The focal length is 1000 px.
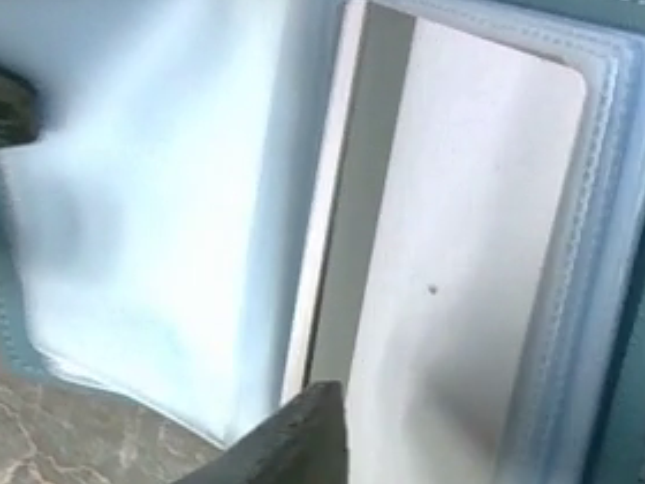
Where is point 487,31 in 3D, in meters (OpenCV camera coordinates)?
(0.024, -0.031, 0.144)

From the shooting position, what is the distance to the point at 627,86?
0.126 m

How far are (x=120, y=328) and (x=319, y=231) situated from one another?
56 millimetres

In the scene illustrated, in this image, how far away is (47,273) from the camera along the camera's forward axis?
0.214 meters

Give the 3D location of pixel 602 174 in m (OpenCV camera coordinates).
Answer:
(0.038, -0.009, 0.130)

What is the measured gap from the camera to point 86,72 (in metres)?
0.187

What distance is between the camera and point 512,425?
144 mm

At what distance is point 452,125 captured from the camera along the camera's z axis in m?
0.150

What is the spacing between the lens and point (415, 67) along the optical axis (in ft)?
0.511

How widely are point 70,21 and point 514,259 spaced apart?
88 millimetres

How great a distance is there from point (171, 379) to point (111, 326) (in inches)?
0.64

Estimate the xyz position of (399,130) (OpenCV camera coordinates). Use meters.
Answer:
(0.013, -0.018, 0.160)

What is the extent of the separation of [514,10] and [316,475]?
72 mm

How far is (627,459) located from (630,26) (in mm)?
62

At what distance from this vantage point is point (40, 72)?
7.41 inches

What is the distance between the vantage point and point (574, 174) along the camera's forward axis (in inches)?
5.22

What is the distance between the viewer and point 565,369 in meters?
0.137
